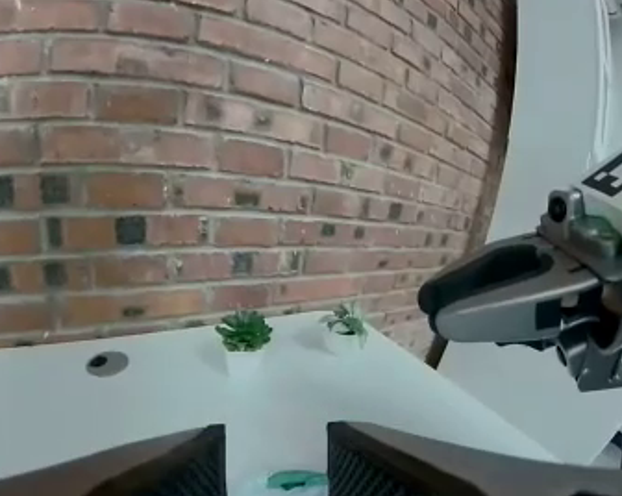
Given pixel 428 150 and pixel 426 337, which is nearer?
pixel 428 150

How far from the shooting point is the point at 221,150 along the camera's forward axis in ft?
1.318

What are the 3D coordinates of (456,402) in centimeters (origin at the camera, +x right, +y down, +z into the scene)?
(22.2, 22.2, 35.7)

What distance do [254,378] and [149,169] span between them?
0.327m

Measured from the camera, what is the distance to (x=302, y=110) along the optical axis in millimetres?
459

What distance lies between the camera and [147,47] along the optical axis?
303 mm

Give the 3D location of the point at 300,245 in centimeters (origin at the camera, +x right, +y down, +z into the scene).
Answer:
(-1.9, -0.6, 53.2)

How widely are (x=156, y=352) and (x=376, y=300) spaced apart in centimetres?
53.9

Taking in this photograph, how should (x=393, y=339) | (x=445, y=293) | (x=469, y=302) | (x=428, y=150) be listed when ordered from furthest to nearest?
(x=393, y=339) > (x=428, y=150) > (x=445, y=293) > (x=469, y=302)

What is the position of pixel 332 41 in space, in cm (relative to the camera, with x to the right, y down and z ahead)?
(4.4, -36.7, 45.3)

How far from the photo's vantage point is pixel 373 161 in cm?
57.8

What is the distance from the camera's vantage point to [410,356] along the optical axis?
0.470 meters

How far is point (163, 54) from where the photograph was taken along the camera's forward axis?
0.319 meters

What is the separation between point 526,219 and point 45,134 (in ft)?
3.571

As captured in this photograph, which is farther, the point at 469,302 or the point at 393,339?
the point at 393,339

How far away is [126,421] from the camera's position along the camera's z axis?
0.228 metres

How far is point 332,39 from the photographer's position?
451 millimetres

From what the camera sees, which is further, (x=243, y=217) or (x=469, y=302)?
(x=243, y=217)

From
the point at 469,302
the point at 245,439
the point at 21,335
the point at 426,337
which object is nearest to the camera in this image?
the point at 469,302

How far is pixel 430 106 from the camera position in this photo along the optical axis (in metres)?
0.633

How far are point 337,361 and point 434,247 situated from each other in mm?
531

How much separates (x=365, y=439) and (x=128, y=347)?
412 mm

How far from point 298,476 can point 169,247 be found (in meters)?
0.350
